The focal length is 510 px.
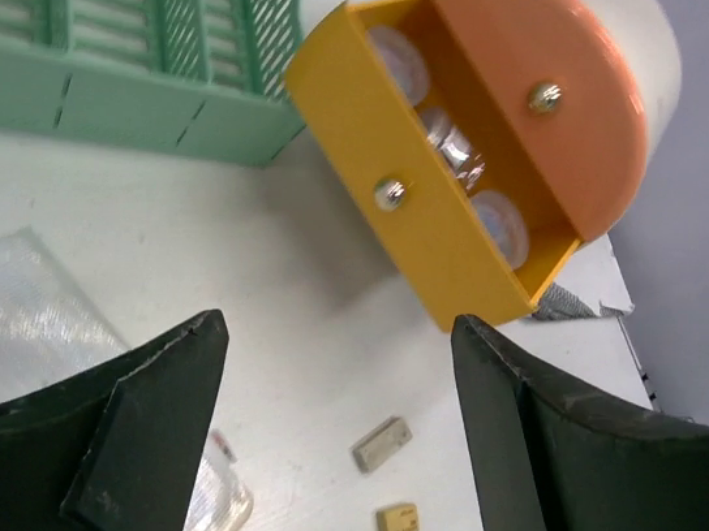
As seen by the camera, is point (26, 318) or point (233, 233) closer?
point (26, 318)

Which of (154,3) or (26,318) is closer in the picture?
(26,318)

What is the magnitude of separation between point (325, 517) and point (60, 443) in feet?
1.148

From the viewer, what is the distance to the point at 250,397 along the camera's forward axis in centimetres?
37.2

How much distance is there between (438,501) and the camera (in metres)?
0.446

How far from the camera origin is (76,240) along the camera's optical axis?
0.332m

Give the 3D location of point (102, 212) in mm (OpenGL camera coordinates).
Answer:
(-172, 36, -348)

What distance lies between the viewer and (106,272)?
13.29 inches

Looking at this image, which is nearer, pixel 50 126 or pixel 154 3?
pixel 50 126

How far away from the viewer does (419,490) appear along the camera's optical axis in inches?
17.22

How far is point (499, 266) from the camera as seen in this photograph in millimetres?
314

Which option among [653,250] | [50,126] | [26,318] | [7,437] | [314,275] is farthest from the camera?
[653,250]

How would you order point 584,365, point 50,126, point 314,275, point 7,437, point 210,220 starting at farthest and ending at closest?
1. point 584,365
2. point 314,275
3. point 210,220
4. point 50,126
5. point 7,437

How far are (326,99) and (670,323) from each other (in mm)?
659

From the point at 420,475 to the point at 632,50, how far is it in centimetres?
36.4

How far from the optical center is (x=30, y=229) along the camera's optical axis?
12.52 inches

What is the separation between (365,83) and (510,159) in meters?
0.139

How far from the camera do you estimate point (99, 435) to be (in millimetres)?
81

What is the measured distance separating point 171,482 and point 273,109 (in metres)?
0.299

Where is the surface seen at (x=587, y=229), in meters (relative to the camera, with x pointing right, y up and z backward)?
(0.161, 0.025, -0.352)

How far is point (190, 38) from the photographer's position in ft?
1.228

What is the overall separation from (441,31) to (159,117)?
213mm

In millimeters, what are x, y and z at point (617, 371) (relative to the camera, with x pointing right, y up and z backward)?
(357, -144, -690)
